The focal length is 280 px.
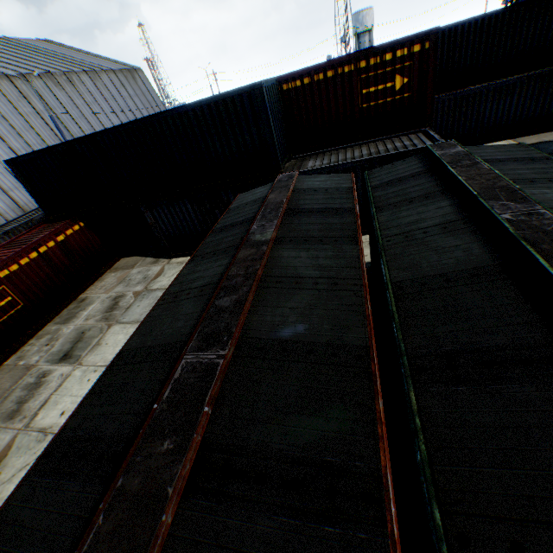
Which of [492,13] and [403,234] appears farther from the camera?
[492,13]

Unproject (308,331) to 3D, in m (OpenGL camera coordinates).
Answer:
(0.35, -0.61, -3.07)

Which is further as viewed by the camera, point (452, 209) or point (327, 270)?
point (452, 209)

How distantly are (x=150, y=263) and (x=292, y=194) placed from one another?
10561 millimetres

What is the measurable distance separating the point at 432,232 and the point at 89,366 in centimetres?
1037

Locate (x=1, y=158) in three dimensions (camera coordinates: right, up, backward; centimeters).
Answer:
(-1998, 856, -2008)

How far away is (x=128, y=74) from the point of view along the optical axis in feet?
111

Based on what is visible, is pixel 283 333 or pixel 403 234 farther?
pixel 403 234

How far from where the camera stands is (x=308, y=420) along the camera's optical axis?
2299 mm

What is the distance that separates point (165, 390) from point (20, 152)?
2847 centimetres

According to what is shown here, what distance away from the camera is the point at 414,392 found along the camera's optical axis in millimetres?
2346

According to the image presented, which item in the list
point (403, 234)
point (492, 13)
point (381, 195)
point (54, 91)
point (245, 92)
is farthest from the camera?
point (54, 91)

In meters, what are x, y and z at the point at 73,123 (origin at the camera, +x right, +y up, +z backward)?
(-18.95, 14.34, -25.86)

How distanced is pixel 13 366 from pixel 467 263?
1403 cm

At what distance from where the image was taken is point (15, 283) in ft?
35.8

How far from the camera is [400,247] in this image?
400 centimetres

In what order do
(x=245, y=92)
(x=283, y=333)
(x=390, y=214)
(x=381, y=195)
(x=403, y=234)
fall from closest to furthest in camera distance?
(x=283, y=333)
(x=403, y=234)
(x=390, y=214)
(x=381, y=195)
(x=245, y=92)

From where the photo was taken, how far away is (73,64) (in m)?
29.6

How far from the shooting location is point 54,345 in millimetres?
10492

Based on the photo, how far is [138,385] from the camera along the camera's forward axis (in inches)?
119

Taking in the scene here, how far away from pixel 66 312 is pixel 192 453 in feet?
44.1

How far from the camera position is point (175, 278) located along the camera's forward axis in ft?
16.3

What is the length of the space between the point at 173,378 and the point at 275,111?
34.1 ft
